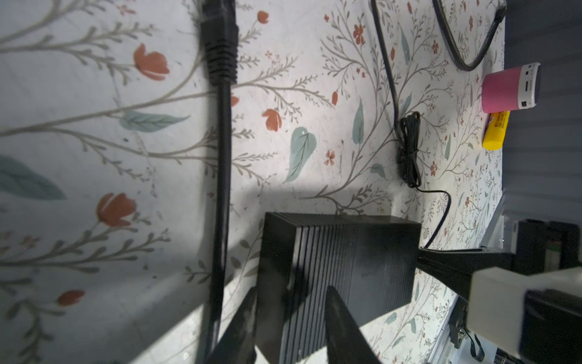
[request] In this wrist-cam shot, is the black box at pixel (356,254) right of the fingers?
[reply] Yes.
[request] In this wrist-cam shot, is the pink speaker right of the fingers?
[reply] Yes.
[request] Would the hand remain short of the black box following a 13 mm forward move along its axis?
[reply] Yes.
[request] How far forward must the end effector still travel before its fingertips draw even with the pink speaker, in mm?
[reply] 276
